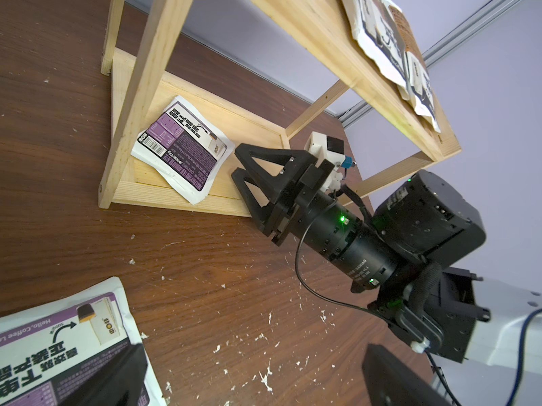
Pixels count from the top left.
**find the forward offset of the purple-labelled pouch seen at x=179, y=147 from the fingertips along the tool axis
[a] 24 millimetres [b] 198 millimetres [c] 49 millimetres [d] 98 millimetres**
[b] 198 millimetres

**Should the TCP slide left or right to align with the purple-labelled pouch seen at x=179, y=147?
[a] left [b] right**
[a] left

